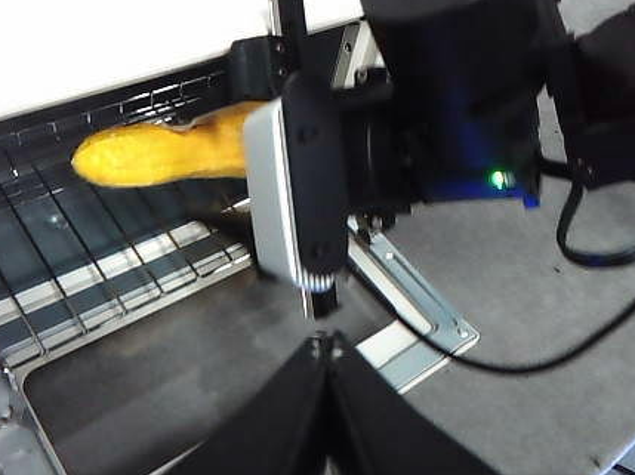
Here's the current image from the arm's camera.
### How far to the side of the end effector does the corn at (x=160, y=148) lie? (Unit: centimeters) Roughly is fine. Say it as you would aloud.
Left: eight centimetres

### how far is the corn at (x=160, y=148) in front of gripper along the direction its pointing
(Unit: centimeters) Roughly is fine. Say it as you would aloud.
Twenty-one centimetres

